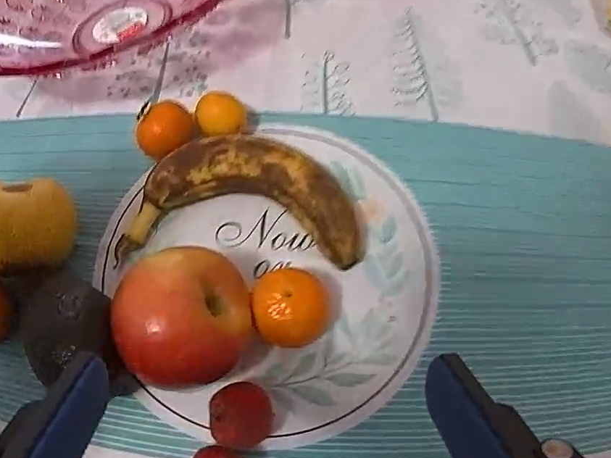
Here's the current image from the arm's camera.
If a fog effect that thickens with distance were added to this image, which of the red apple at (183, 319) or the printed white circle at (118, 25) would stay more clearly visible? the red apple
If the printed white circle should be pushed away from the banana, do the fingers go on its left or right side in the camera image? right
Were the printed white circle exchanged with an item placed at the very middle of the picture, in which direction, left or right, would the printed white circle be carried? right
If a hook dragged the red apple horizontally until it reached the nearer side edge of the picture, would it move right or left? left
